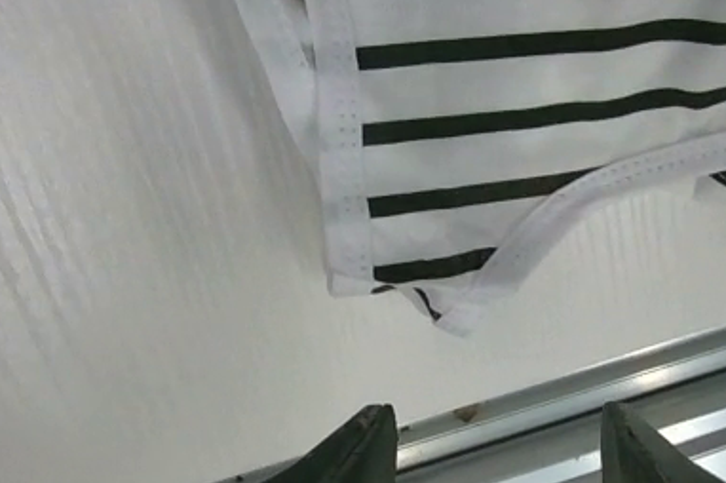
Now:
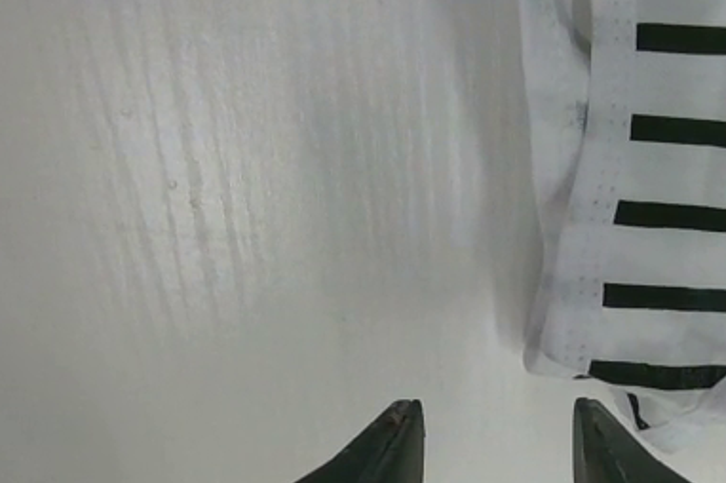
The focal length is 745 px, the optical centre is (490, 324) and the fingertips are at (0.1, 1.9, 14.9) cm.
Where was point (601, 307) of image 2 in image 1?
[370, 219]
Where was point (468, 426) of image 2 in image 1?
[296, 357]
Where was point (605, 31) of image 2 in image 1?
out of view
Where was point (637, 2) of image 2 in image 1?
out of view
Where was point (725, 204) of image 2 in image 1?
[455, 111]
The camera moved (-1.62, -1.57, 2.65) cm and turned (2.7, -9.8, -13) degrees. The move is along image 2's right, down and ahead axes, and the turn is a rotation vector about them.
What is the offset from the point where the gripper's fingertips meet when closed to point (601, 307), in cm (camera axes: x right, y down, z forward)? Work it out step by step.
Same point in image 1: (370, 219)
Lens distortion: small
Without the rotation = (370, 219) rotated by (-2.7, 9.8, 13) degrees = (520, 246)
Disparity in x = 520 - 601 = -81 px
Pixels from centre = 520 - 490 = 30 px
Depth = (focal length * move right - pixels from centre * move ahead) / disparity = (745 * (-1.62) - 30 * 2.65) / (-81) = (-1206.9 - 79.5) / (-81) = -1286.4 / (-81) = 15.9 cm
Right of the camera = (x - centre x) * depth / focal length = (601 - 490) * 15.9 / 745 = 2.4 cm
Down from the camera = (y - centre y) * depth / focal length = (307 - 324) * 15.9 / 745 = -0.4 cm
Offset = (right, down, depth) - fingertips = (2.4, -0.4, 15.9) - (0.1, 1.9, 14.9) = (2.3, -2.3, 1.0) cm
Would closing now pinch that exact spot? no
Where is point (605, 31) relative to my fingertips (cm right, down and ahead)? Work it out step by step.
Same point in image 1: out of view, so can't triangulate
Estimated depth ~ 15.0 cm
Right of the camera = (x - centre x) * depth / focal length = (605 - 490) * 15.0 / 745 = 2.3 cm
Down from the camera = (y - centre y) * depth / focal length = (31 - 324) * 15.0 / 745 = -5.9 cm
Offset = (right, down, depth) - fingertips = (2.3, -5.9, 15.0) - (0.1, 1.9, 14.9) = (2.2, -7.8, 0.1) cm
Would closing now pinch that exact spot? no
